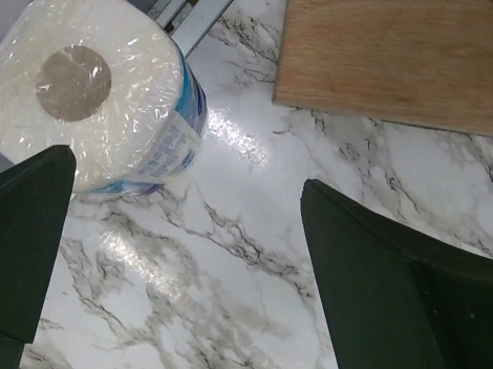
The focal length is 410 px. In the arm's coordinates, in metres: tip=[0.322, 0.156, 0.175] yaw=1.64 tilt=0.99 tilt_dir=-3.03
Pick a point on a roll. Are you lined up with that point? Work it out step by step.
Roll: pixel (85, 76)
Spot straight below the gripper: (200, 189)
Gap right in the image ≈ -0.052 m
Gap up in the image ≈ 0.057 m
Image right, in the arm's axes = (cos(yaw), sin(yaw)) = (cos(1.64), sin(1.64)) = (-0.069, 0.998)
Image up, in the arm's axes = (-sin(yaw), cos(yaw)) = (-0.998, -0.069)
Move = gap right × image right + gap up × image up = -0.052 × (-0.069, 0.998) + 0.057 × (-0.998, -0.069) = (-0.053, -0.056) m
Goal = tip + move = (0.322, 0.156) + (-0.053, -0.056) = (0.269, 0.100) m
Distance to move = √((-0.053)² + (-0.056)²) = 0.077 m
Lined up (within 0.02 m)? 0.077 ≥ 0.02, so no
